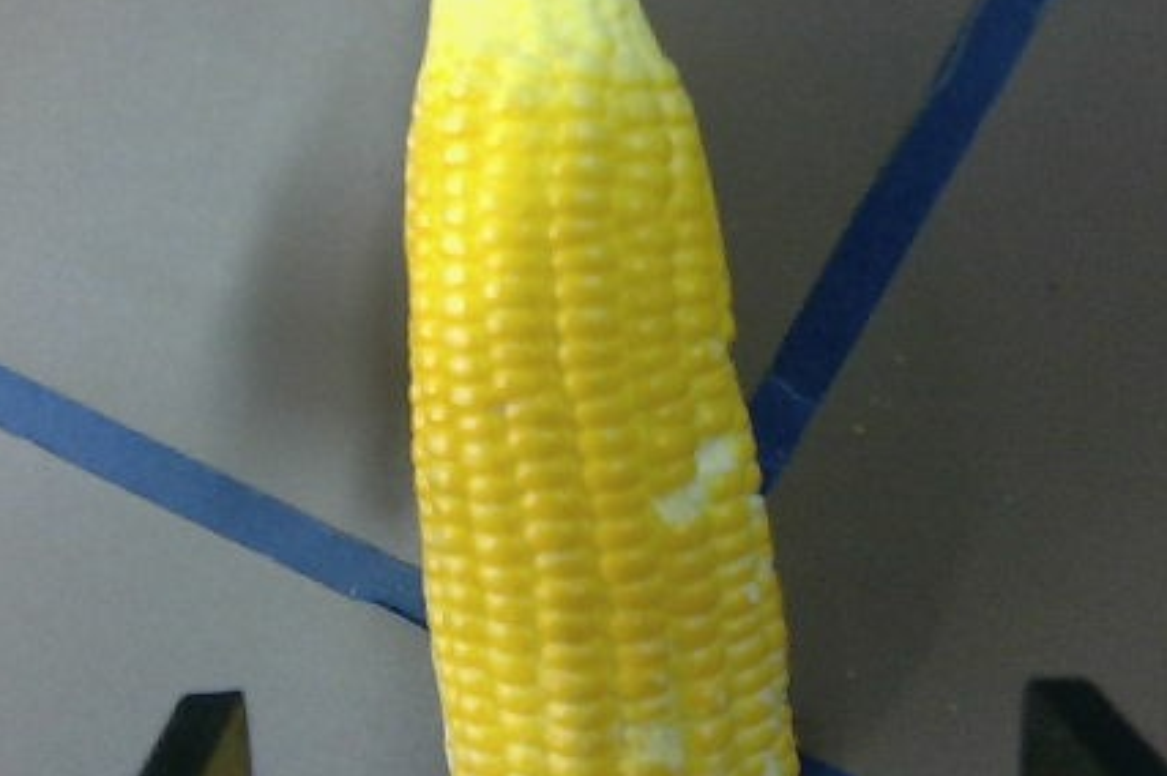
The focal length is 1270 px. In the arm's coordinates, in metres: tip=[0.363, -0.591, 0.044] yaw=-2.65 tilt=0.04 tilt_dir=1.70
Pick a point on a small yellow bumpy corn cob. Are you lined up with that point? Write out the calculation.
Small yellow bumpy corn cob: pixel (602, 583)
Going straight down, the gripper lands at: (625, 713)
Error right in the image ≈ -0.002 m
Error up in the image ≈ 0.018 m
Image right, in the arm's axes = (cos(yaw), sin(yaw)) = (cos(-2.65), sin(-2.65)) = (-0.882, -0.472)
Image up, in the arm's axes = (-sin(yaw), cos(yaw)) = (0.472, -0.882)
Move = error right × image right + error up × image up = -0.002 × (-0.882, -0.472) + 0.018 × (0.472, -0.882) = (0.010, -0.015) m
Goal = tip + move = (0.363, -0.591) + (0.010, -0.015) = (0.373, -0.606) m
Distance to move = √(0.010² + (-0.015)²) = 0.018 m
Lined up (within 0.02 m)? 0.018 < 0.02, so yes
